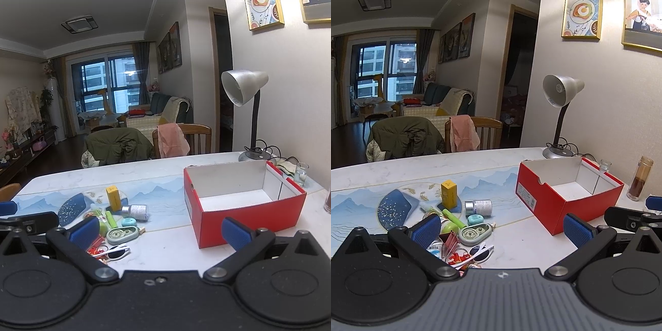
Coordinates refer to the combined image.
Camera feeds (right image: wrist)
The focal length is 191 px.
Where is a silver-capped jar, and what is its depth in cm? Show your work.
Pixel: (478, 208)
Edges: (465, 209), (492, 208)
Size in pixels = √((492 − 465)² + (209 − 208)²) = 27 px
True size ≈ 7.0 cm
Distance from the camera = focal length × true size / size in pixels = 191 × 7.0 / 27 = 49.5 cm
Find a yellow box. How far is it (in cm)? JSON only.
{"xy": [448, 194], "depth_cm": 48.3}
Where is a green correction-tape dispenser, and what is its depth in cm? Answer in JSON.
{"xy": [475, 233], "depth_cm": 42.4}
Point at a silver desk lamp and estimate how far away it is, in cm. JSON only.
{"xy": [558, 102], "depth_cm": 74.3}
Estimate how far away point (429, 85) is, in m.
4.069
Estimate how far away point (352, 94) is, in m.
3.440
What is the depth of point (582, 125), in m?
1.057
